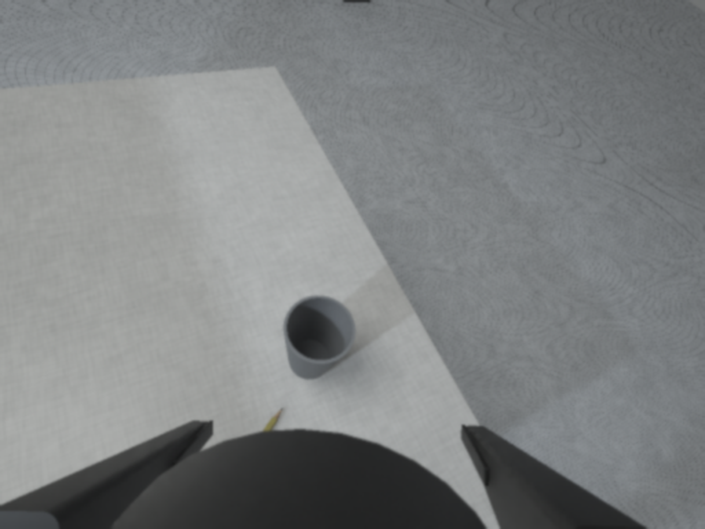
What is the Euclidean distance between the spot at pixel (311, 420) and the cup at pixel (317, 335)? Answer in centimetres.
9.2 cm
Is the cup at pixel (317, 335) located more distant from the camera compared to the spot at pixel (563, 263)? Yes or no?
no
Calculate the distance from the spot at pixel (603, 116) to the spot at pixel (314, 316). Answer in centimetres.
234.4 cm
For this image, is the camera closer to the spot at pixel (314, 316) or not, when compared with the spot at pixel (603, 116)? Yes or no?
yes
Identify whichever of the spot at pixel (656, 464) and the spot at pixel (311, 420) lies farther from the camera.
the spot at pixel (656, 464)
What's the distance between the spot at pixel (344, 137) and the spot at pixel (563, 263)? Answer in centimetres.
98.5 cm
